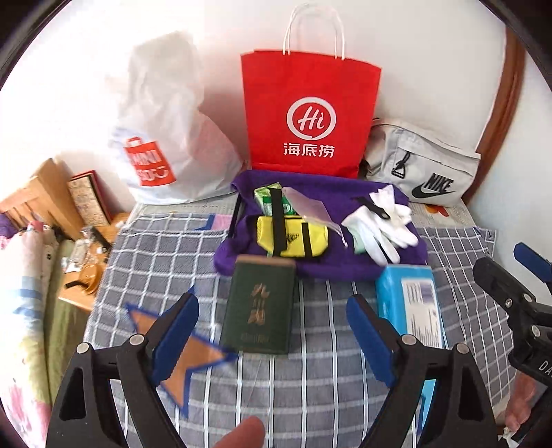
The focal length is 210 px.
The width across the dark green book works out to 7.6 cm.
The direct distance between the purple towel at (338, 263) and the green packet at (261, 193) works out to 18.1 cm.
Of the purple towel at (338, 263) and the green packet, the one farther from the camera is the green packet.
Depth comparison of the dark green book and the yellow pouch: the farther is the yellow pouch.
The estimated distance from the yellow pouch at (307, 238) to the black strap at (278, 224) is 4.9 cm.
